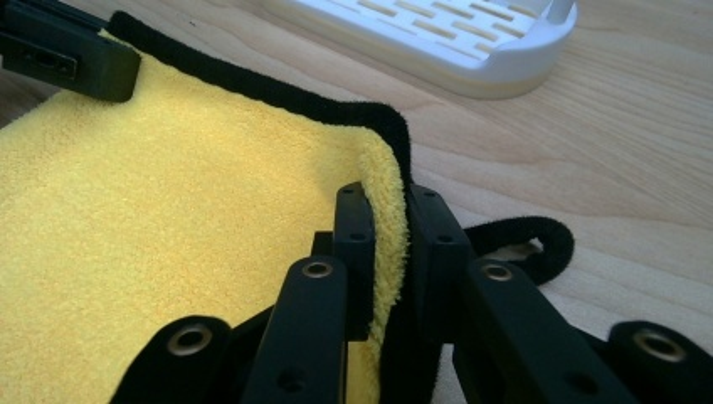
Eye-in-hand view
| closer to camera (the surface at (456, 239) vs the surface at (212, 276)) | the surface at (456, 239) |
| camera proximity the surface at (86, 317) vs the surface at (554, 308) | the surface at (554, 308) |
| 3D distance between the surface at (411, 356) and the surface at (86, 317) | 81mm |
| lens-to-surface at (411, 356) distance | 83mm |
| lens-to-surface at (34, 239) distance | 102mm |
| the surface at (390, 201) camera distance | 95mm |
